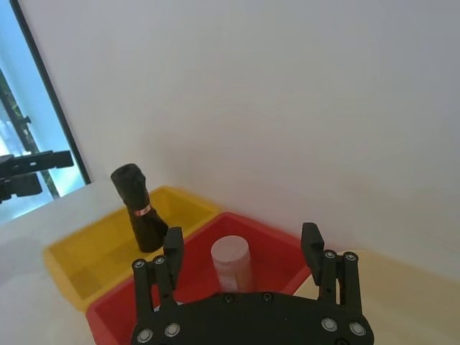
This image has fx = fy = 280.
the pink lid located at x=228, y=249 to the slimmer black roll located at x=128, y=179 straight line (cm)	19.0
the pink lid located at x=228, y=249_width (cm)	4.8
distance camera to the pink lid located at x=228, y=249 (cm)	36.1
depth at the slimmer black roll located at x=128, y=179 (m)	0.429
